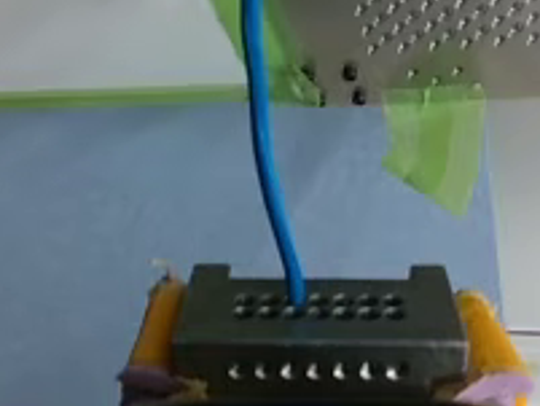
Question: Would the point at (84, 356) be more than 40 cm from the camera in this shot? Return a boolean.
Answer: True

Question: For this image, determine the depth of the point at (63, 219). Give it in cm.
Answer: I'd estimate 81.4 cm.

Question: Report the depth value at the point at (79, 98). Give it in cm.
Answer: About 64.7 cm from the camera.

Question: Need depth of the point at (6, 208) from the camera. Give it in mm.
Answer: The point at (6, 208) sits about 807 mm away.

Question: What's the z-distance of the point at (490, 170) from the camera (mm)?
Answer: 809 mm from the camera.

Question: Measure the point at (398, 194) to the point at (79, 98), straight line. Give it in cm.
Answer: Around 32.4 cm.

